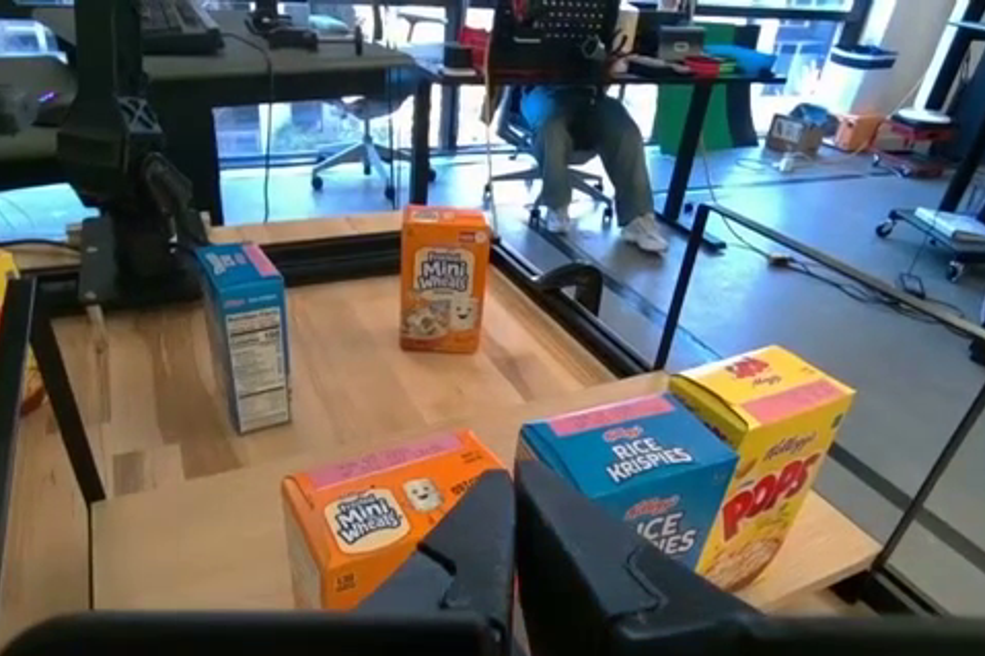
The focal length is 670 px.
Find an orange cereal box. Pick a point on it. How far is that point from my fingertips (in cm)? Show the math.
Where the fingertips would meet: at (516, 485), depth ~ 10.9 cm
Orange cereal box: at (447, 233), depth ~ 55.2 cm
Forward = object depth - fingertip depth = 55.2 - 10.9 = 44.3 cm
Right of the fingertips ~ -1.4 cm
Down from the fingertips ~ -13.2 cm
Total distance = sqrt(forward**2 + right**2 + down**2) = sqrt(44.3**2 + (-1.4)**2 + (-13.2)**2) = 46.2 cm
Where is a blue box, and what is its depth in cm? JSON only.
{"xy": [634, 451], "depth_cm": 24.3}
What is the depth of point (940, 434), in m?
2.073
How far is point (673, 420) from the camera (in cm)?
26.0
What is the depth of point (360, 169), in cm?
366.8
